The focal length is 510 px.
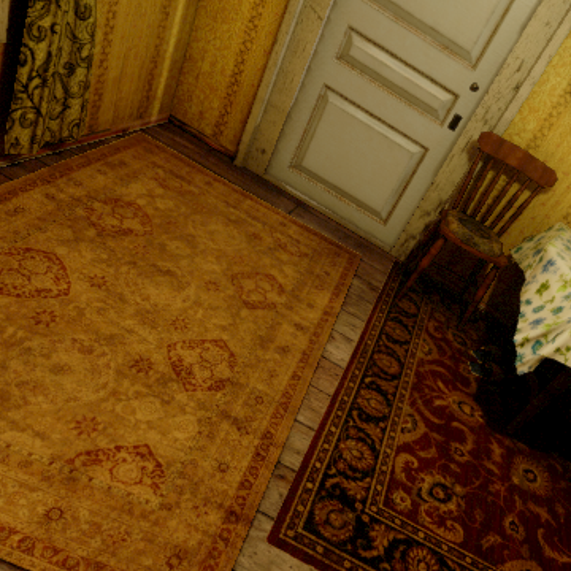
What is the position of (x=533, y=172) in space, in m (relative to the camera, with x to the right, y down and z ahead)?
(1.57, -0.71, 3.07)

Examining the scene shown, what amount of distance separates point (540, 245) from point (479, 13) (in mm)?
1403

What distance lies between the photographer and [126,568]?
4.74 feet

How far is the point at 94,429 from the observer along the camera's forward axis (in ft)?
5.82

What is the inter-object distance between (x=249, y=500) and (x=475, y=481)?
112cm

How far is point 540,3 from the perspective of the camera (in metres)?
2.89

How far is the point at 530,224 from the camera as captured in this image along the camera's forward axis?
333 centimetres

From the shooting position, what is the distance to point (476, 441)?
7.96 feet

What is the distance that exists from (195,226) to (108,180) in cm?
51

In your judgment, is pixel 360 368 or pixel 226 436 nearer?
pixel 226 436

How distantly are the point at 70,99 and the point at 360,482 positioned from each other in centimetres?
228

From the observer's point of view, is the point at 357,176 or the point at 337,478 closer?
the point at 337,478

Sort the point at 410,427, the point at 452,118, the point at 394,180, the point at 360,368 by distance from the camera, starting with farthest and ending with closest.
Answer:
the point at 394,180 > the point at 452,118 > the point at 360,368 > the point at 410,427

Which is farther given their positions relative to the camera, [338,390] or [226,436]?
[338,390]

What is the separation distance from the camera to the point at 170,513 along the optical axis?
5.30 ft

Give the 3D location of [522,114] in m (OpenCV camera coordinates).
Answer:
(1.49, -1.06, 3.10)

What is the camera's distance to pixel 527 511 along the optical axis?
7.06ft

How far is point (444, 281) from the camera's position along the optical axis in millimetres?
3728

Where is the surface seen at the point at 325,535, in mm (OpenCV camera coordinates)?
(147, 894, 1724)

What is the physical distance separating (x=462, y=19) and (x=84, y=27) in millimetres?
2038

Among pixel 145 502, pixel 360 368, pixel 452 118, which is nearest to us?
pixel 145 502

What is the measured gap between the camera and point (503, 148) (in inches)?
121

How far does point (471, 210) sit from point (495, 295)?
0.68 metres
